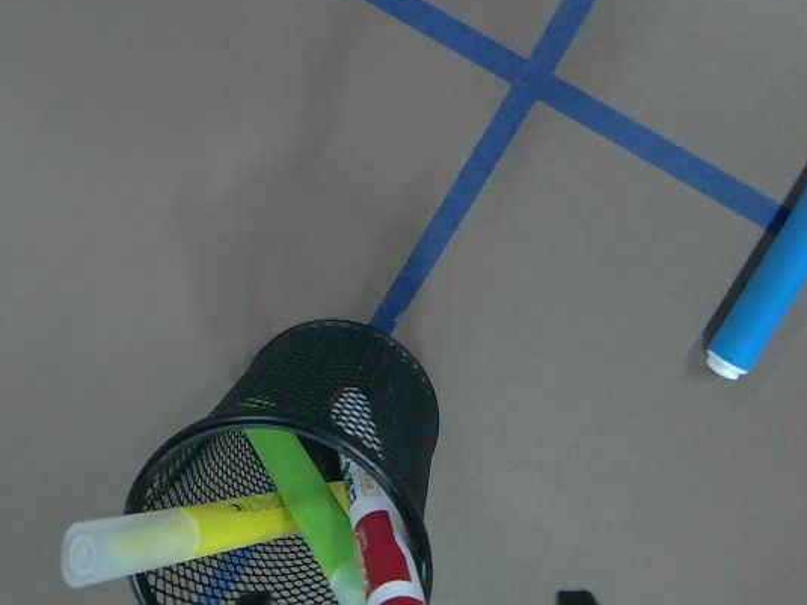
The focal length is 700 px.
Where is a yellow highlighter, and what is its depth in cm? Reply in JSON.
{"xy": [122, 545], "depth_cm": 18.2}
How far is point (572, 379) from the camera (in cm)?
26.9
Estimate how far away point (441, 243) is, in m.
0.27
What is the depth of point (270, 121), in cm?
26.8
